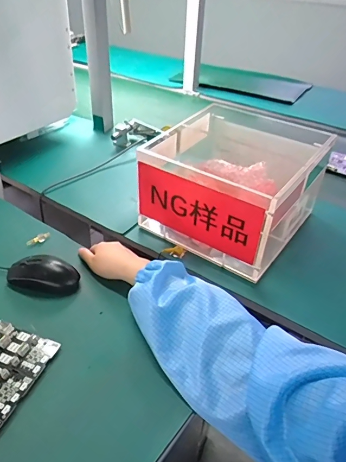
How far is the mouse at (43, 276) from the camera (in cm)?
59.8
